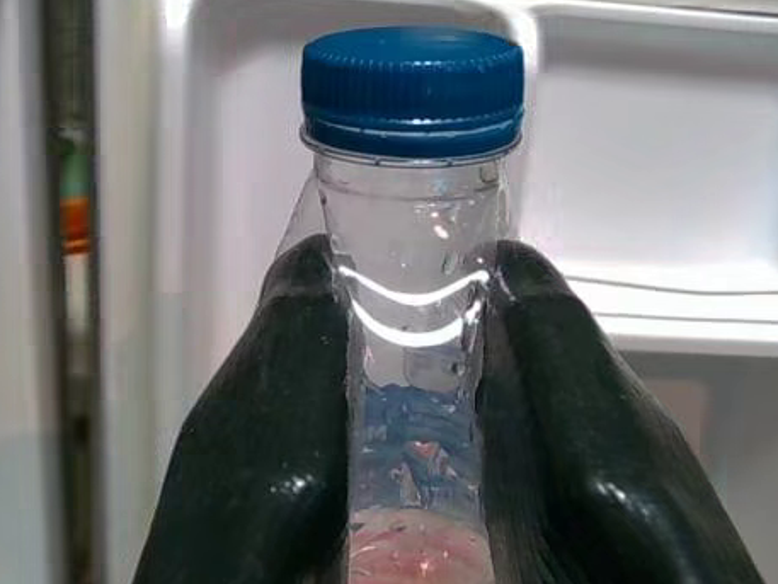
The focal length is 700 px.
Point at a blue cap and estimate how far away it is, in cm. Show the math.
Position in the image: (412, 91)
Edges: (302, 93), (523, 93)
Apparent size = 523 − 302 = 221 px
Physical size ≈ 2.6 cm
Distance from the camera = focal length × physical size ÷ apparent size = 700 × 2.6 ÷ 221 = 8.2 cm
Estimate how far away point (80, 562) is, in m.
0.404
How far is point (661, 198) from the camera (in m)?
0.341
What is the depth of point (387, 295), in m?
0.085
